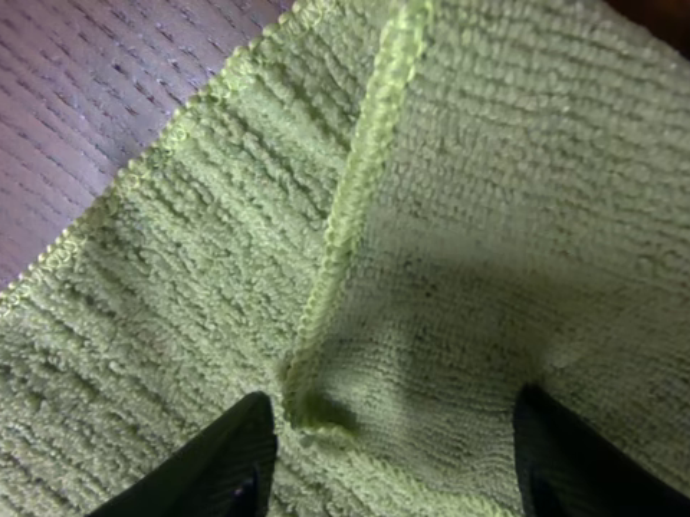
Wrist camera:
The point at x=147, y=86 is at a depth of 81 mm.
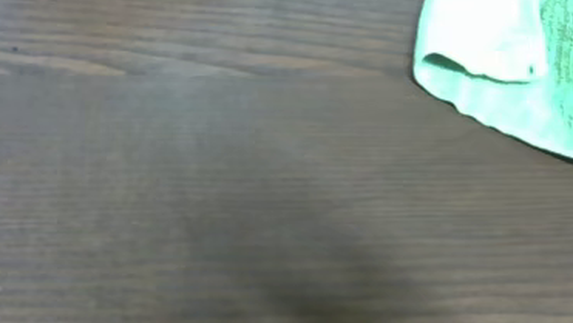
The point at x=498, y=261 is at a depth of 247 mm.
